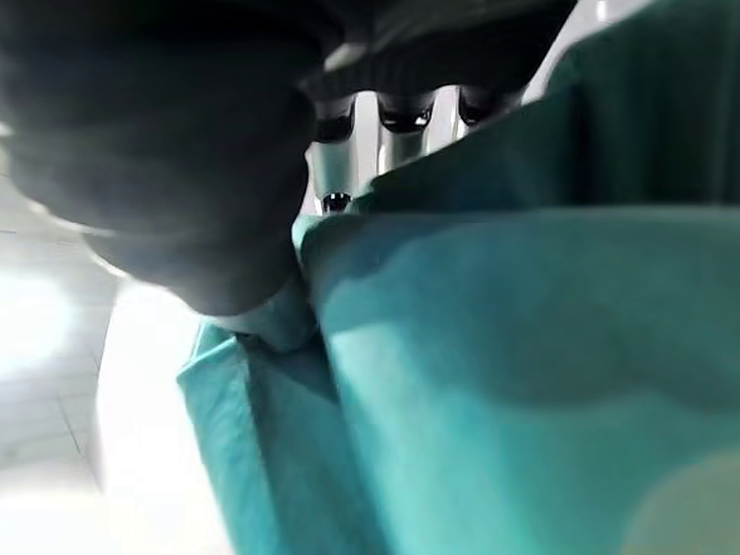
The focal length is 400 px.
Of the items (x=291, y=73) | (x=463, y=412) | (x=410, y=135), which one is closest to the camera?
(x=291, y=73)

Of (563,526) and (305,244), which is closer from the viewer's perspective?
(563,526)

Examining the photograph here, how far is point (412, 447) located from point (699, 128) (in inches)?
3.27

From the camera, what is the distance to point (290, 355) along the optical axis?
0.317 ft

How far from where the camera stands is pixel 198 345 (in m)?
0.097

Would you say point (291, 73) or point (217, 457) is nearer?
point (291, 73)

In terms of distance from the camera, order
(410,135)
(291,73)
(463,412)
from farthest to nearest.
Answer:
(410,135)
(463,412)
(291,73)

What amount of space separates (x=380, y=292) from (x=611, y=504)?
5.5 cm

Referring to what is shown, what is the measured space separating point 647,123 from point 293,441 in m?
0.100

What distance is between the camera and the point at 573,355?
7.3 centimetres

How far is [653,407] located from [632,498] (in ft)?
0.052

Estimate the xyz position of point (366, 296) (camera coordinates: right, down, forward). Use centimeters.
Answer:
(-0.1, 0.4, 8.3)

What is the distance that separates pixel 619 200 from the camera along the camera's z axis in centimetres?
8.9

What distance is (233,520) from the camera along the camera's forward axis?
0.266 feet

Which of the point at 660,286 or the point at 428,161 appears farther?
the point at 428,161

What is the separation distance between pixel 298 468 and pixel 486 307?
0.054m

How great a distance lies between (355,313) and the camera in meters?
0.084

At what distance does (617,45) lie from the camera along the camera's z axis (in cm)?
8.3

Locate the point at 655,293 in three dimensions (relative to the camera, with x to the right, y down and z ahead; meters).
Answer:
(0.049, 0.003, 0.070)

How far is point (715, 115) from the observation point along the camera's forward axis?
0.252 ft

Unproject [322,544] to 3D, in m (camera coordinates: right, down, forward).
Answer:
(-0.010, 0.057, 0.081)

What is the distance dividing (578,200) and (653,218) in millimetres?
21

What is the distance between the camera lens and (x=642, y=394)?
69 mm
